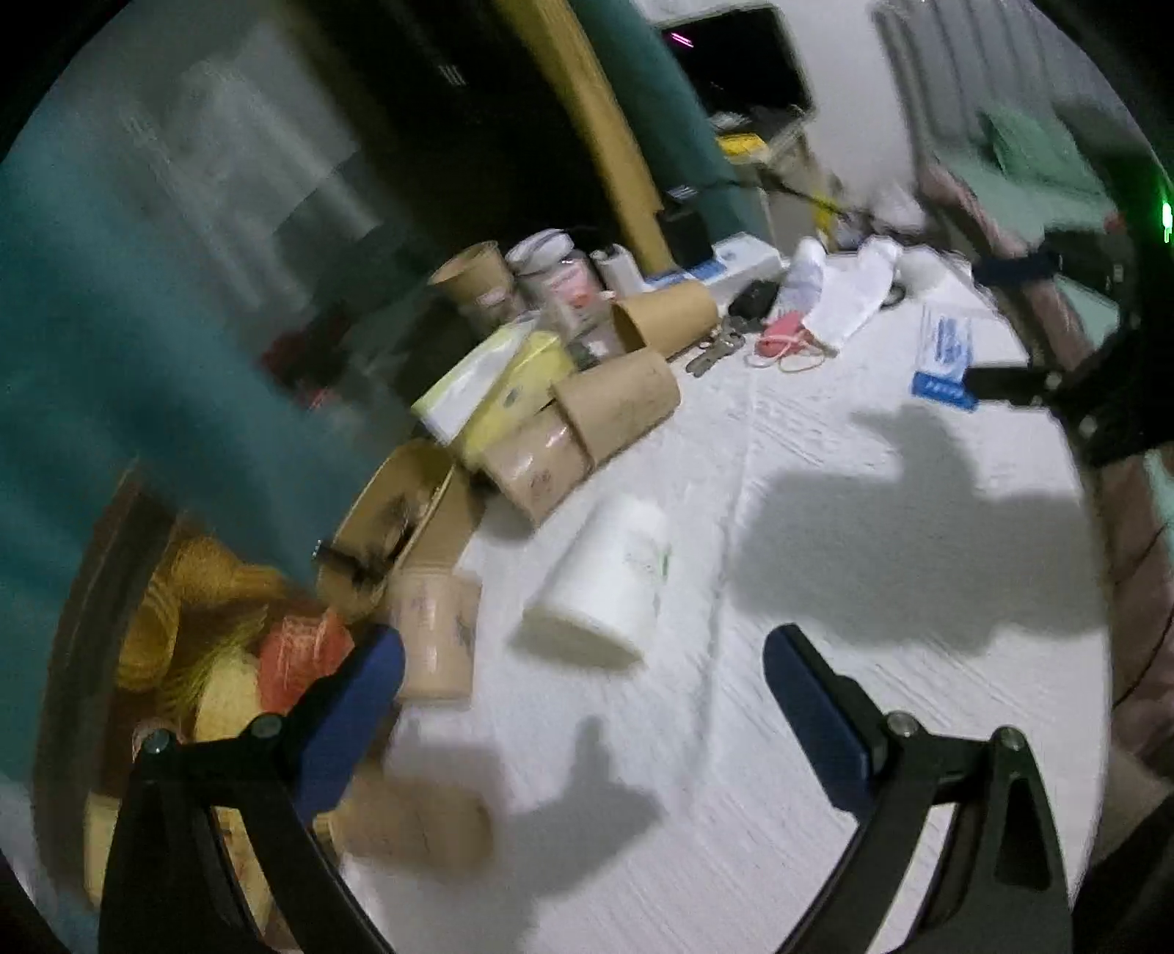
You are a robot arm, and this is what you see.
**Question:** After a quarter turn clockwise of the image, which of the yellow tissue pack or the white cup at column 608, row 579 lies closer to the left edge?
**Answer:** The white cup.

**Question:** Were the two exactly the same model, which would appear tinier in this gripper's view, the yellow tissue pack or the white cup at column 608, row 579?
**Answer:** The yellow tissue pack.

**Question:** Which of the white cup at column 608, row 579 or the yellow tissue pack could a straight wire from the camera reach using the shorter length?
**Answer:** The white cup.

